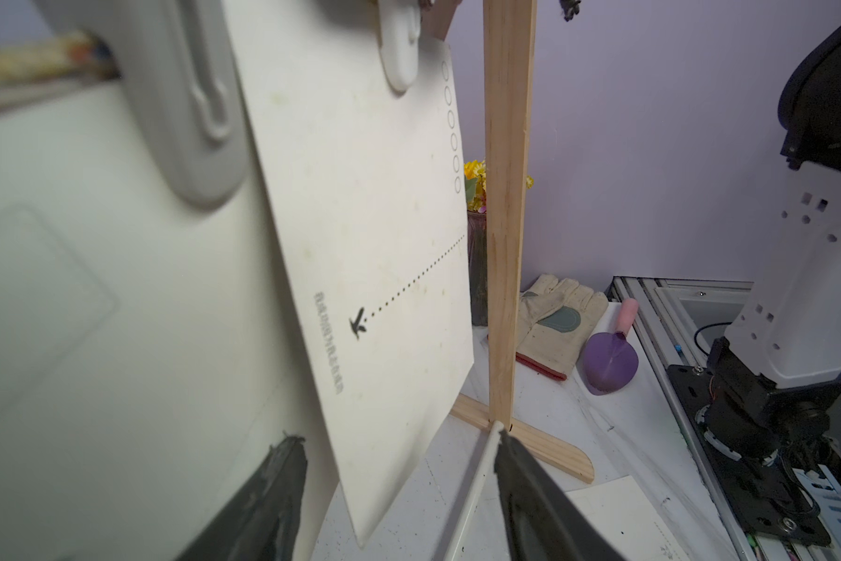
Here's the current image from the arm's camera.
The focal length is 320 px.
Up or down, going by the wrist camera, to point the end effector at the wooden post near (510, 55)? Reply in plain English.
Up, as the camera sees it.

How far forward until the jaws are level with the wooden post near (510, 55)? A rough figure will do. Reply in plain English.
6 inches.

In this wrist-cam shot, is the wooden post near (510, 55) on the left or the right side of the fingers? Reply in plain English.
Right, I think.

